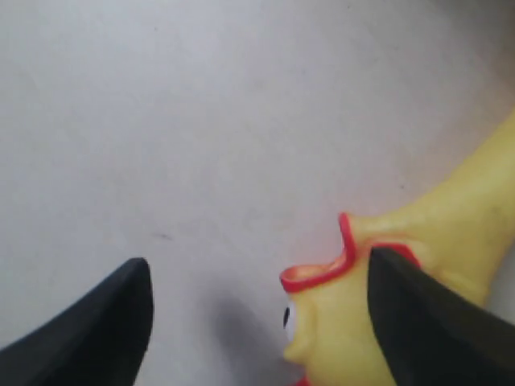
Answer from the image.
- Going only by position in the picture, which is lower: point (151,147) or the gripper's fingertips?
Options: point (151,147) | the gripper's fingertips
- the gripper's fingertips
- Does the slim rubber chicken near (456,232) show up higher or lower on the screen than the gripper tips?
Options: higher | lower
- higher
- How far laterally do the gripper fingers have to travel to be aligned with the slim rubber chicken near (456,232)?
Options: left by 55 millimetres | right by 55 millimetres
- right by 55 millimetres
